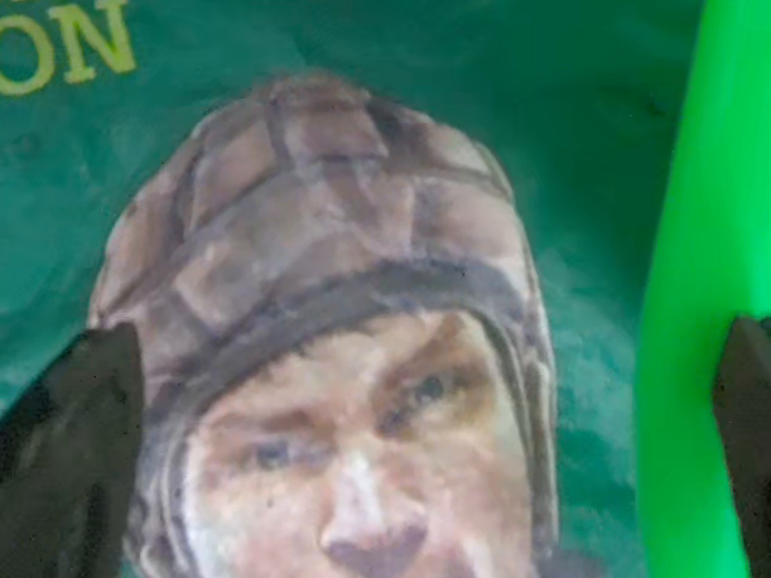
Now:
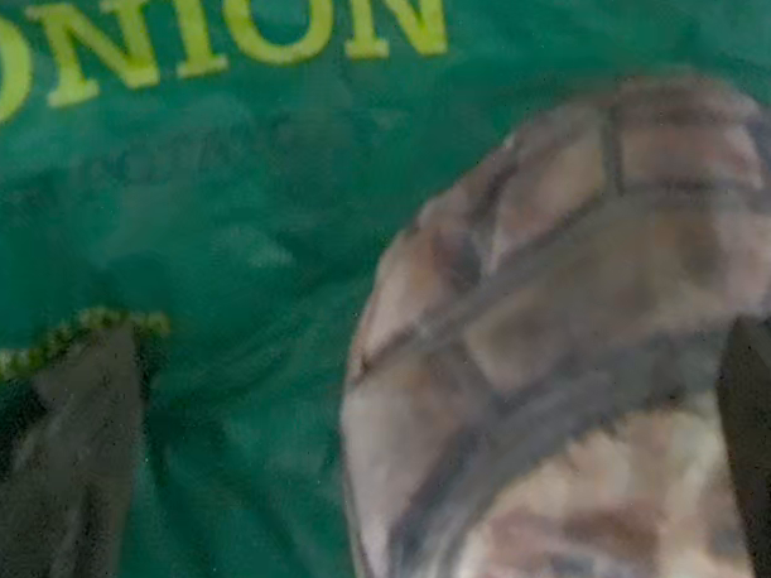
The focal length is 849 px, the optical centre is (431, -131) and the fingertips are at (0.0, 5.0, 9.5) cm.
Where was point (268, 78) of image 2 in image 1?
[11, 106]
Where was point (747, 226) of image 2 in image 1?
[385, 185]
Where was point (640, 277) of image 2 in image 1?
[314, 232]
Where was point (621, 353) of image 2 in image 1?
[308, 293]
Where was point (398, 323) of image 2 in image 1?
[126, 282]
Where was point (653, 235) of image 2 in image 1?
[320, 198]
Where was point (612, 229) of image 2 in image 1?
[285, 196]
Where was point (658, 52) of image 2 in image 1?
[291, 57]
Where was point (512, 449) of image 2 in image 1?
[223, 372]
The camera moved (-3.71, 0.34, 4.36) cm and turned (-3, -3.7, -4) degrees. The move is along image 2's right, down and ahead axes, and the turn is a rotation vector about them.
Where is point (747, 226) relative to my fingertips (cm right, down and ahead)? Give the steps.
Same point in image 1: (385, 185)
Lens distortion: small
Corrected for the turn = (385, 185) rotated by (3, 3.7, 4) degrees = (420, 133)
Disparity in x = 420 − 747 = -327 px
Pixels from centre = 420 − 431 = -11 px
Depth = (focal length × move right − pixels from centre × move ahead) ÷ disparity = (849 × (-3.71) − (-11) × 4.36) ÷ (-327) = (-3149.79 − (-47.96)) ÷ (-327) = -3101.83 ÷ (-327) = 9.5 cm
Right of the camera ≈ 3.5 cm
Down from the camera ≈ 3.7 cm
From the fingertips = (right, down, depth) − fingertips = (3.5, 3.7, 9.5) − (0.0, 5.0, 9.5) = (3.5, -1.3, 0.0) cm
Would closing now pinch that exact spot? maybe
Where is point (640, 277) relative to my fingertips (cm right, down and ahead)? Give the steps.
Same point in image 1: (314, 232)
Lens distortion: small
Corrected for the turn = (314, 232) rotated by (3, 3.7, 4) degrees = (348, 171)
Disparity in x = 348 − 640 = -292 px
Pixels from centre = 348 − 431 = -83 px
Depth = (focal length × move right − pixels from centre × move ahead) ÷ disparity = (849 × (-3.71) − (-83) × 4.36) ÷ (-292) = (-3149.79 − (-361.88)) ÷ (-292) = -2787.91 ÷ (-292) = 9.5 cm
Right of the camera ≈ 2.4 cm
Down from the camera ≈ 4.3 cm
From the fingertips = (right, down, depth) − fingertips = (2.4, 4.3, 9.5) − (0.0, 5.0, 9.5) = (2.4, -0.7, 0.0) cm
Would closing now pinch that exact spot? maybe
